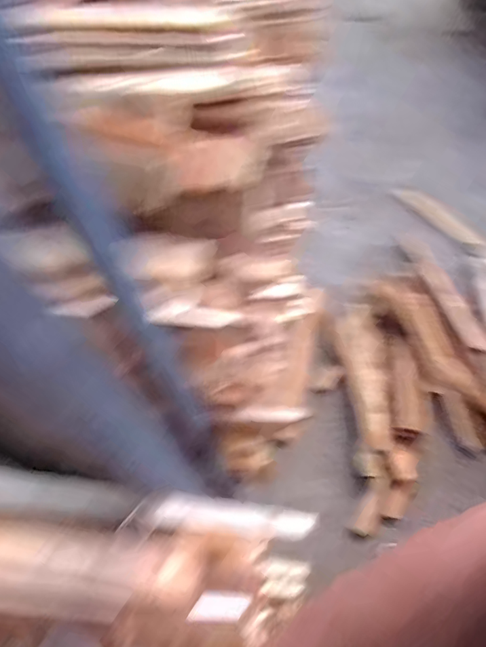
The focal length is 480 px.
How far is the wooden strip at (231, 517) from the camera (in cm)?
42.0
